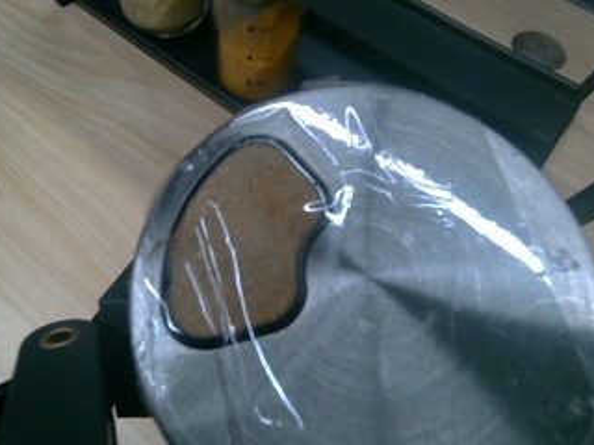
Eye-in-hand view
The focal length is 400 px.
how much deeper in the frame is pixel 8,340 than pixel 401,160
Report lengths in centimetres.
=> 14.1 centimeters
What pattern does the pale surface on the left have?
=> Wood grain
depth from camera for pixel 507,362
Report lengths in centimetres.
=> 6.3 centimeters
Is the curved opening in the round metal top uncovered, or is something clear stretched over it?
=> It is covered by a clear plastic film.
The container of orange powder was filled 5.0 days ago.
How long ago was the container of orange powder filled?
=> It was filled 5.0 days ago.
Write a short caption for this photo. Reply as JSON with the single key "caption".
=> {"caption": "A round metal lid with a window showing brown contents, above a wooden surface"}
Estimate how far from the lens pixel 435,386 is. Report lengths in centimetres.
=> 6.3 centimeters
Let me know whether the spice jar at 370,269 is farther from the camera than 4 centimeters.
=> yes
